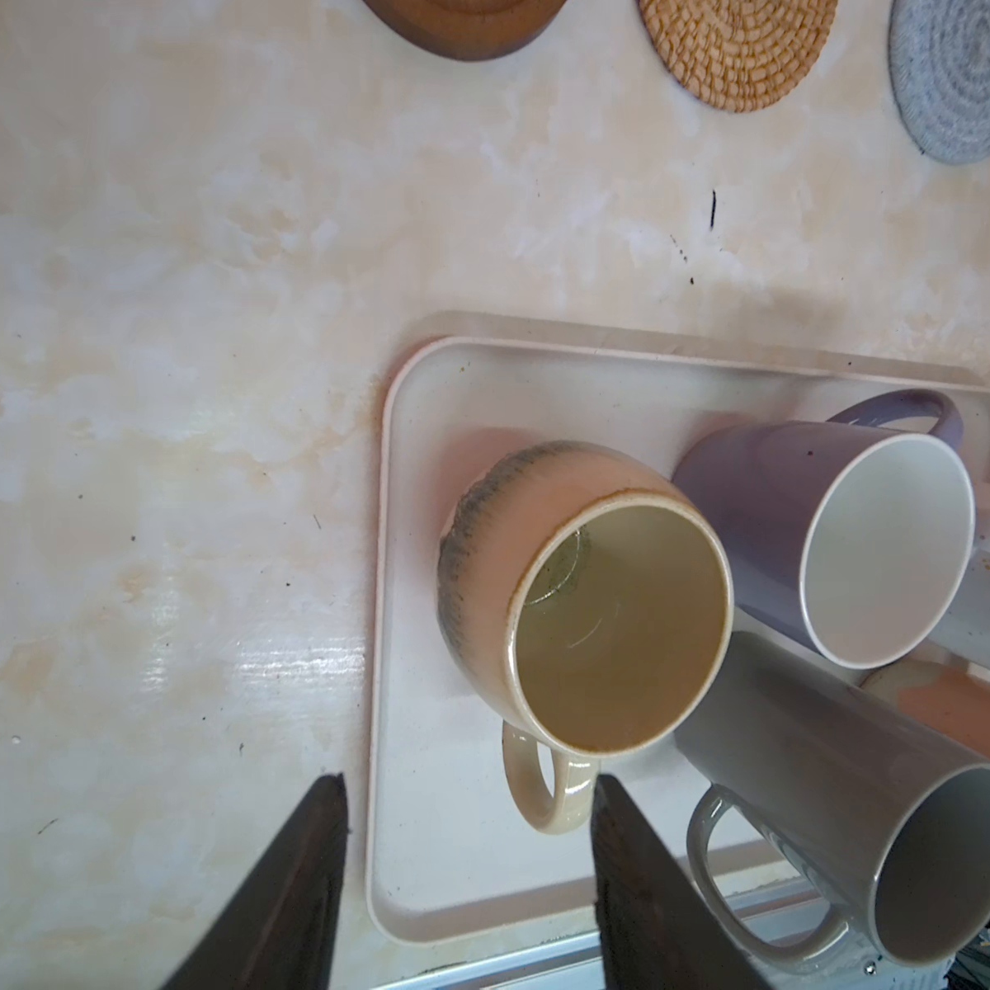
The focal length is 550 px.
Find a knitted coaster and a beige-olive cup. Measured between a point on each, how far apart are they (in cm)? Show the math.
Knitted coaster: pixel (966, 46), depth: about 28.5 cm
Beige-olive cup: pixel (581, 572), depth: about 25.5 cm
Gap in the image plane: about 32.3 cm
Depth gap = 28.5 - 25.5 = 3.0 cm
Total distance = sqrt(gap in the image plane^2 + depth gap^2) = sqrt(32.3^2 + 3.0^2) = 32.4 cm
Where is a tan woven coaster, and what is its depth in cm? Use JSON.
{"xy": [740, 49], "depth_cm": 25.0}
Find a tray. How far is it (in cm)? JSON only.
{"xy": [465, 871], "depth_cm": 28.1}
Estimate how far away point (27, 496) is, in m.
0.202
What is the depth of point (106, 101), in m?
0.190
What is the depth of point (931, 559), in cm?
22.8
